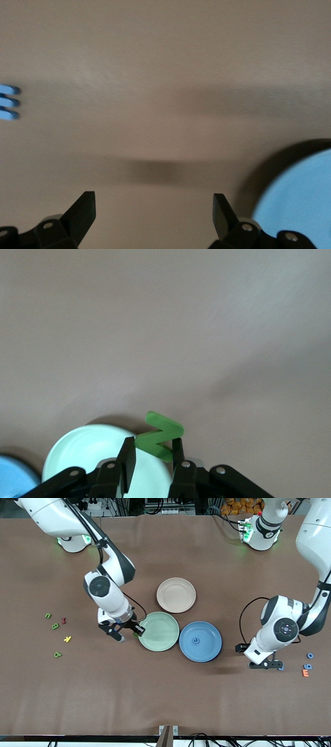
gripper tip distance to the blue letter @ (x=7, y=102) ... 0.188 m.
